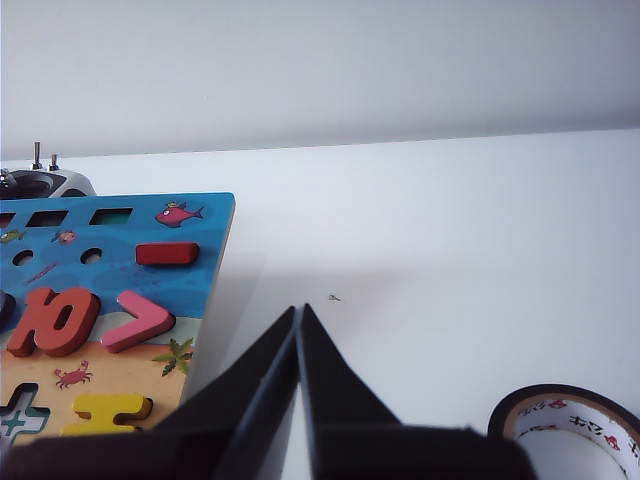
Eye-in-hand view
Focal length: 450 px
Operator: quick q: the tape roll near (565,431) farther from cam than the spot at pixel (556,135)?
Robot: no
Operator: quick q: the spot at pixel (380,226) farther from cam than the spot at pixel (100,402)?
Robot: yes
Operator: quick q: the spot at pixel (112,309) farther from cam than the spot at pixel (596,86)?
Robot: no
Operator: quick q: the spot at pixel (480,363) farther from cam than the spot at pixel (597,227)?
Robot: no
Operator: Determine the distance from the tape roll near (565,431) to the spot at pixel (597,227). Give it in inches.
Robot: 8.0
